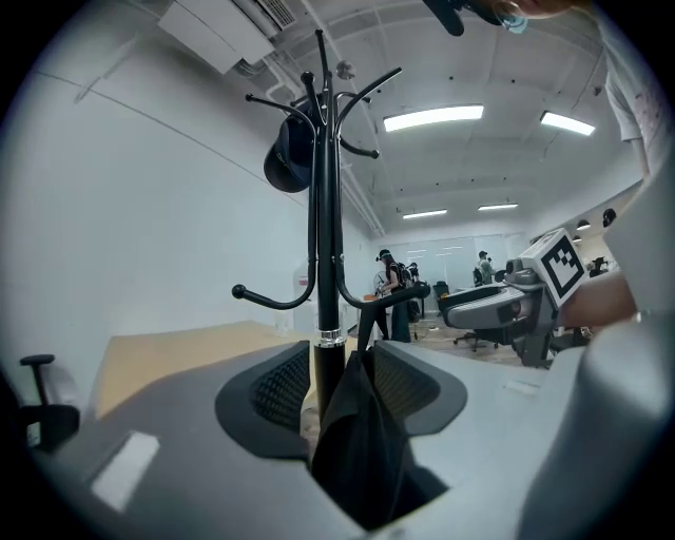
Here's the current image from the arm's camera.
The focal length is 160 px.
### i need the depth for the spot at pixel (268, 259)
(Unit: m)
1.48 m

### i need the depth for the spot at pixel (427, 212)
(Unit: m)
3.66 m

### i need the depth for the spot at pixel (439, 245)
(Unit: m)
4.08 m

